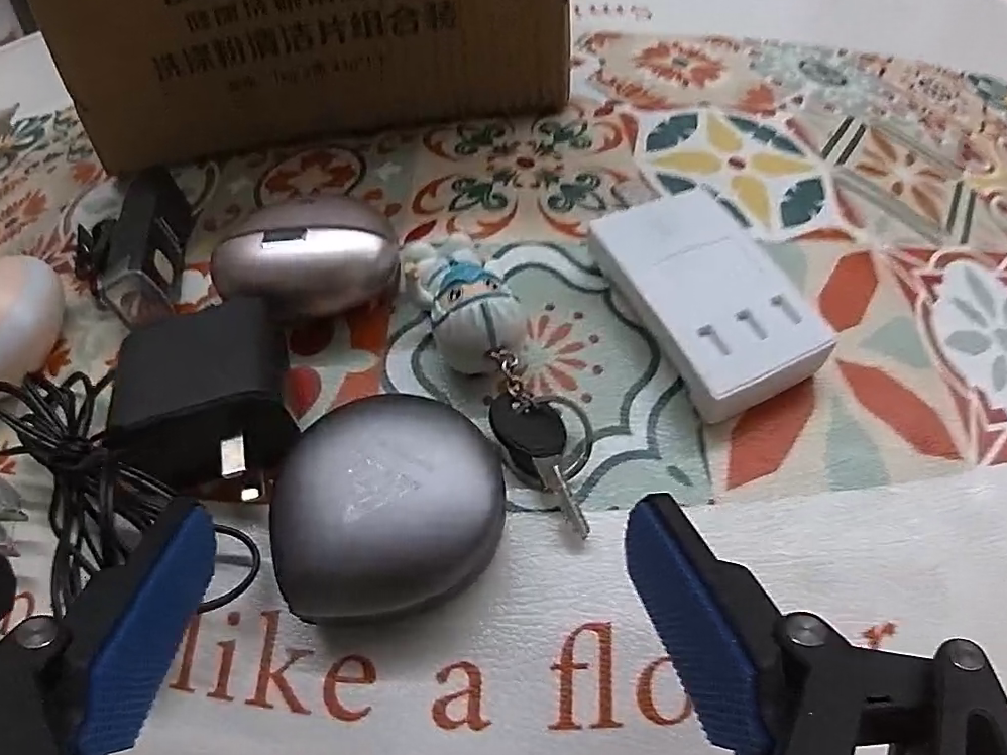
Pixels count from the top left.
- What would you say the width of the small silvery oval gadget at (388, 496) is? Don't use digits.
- five centimetres
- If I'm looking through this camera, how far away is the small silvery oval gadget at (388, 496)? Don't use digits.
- thirteen centimetres
